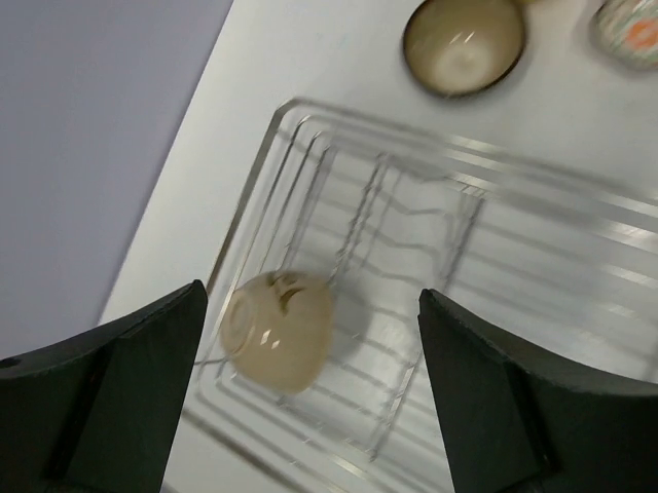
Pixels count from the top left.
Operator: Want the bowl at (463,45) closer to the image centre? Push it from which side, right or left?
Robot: Right
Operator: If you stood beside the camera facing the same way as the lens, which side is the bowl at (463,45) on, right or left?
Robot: Right
